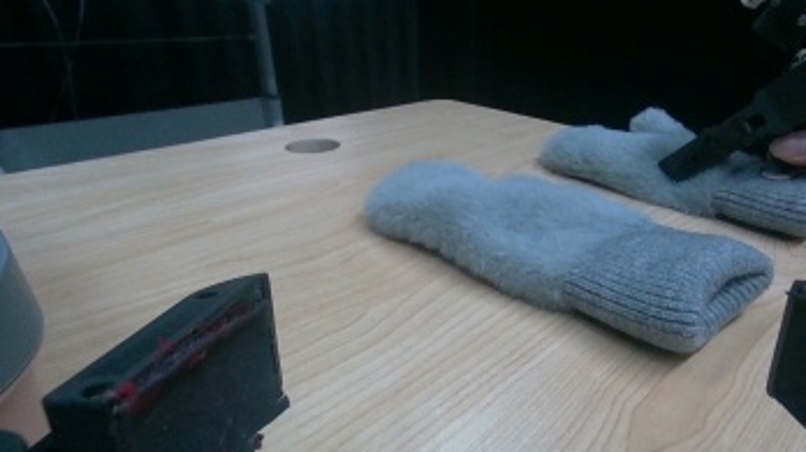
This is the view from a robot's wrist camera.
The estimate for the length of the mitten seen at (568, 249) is 211mm.
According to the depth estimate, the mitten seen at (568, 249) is 241mm from the camera.
